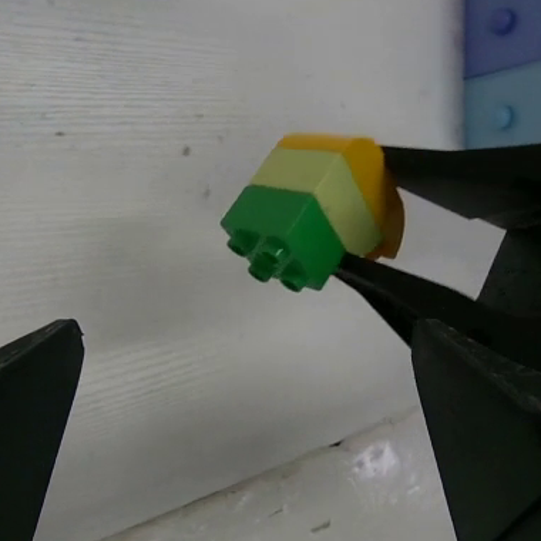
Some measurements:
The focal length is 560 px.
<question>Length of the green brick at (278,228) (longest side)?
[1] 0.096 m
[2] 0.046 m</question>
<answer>2</answer>
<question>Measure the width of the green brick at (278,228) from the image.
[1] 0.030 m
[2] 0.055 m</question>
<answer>1</answer>
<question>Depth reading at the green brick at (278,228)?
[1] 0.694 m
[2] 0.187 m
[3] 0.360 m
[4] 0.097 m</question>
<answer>2</answer>
